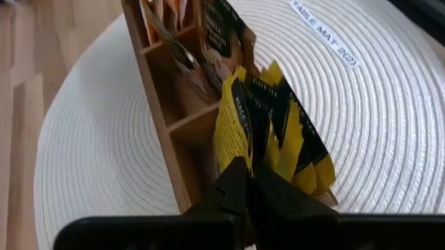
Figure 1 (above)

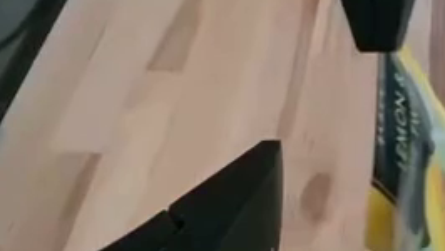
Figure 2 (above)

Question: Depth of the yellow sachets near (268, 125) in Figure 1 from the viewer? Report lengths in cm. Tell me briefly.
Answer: Maybe 10.9 cm.

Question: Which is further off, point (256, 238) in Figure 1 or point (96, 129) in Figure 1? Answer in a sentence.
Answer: Point (96, 129) in Figure 1 is deeper.

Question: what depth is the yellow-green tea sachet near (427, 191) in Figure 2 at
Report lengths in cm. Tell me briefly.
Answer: Maybe 12.2 cm.

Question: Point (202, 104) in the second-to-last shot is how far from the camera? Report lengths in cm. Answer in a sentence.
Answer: Point (202, 104) in the second-to-last shot sits about 20.1 cm away.

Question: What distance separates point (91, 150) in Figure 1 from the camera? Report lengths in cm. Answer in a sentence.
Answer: I'd estimate 22.9 cm.

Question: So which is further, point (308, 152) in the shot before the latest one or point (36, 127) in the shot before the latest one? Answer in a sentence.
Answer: Point (36, 127) in the shot before the latest one is the farther one.

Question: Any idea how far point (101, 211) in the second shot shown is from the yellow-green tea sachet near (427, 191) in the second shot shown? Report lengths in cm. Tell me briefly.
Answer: ~29.2 cm

